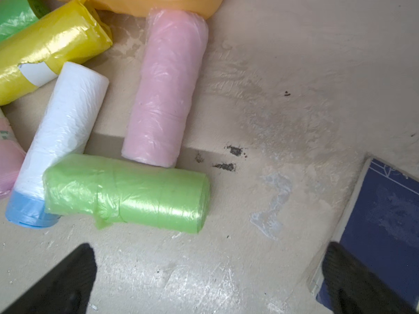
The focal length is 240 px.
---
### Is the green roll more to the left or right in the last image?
Left

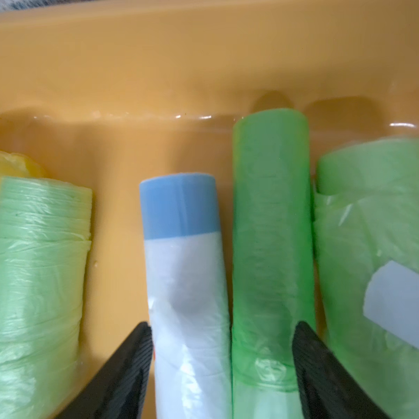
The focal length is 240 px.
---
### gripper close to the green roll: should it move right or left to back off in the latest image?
Left

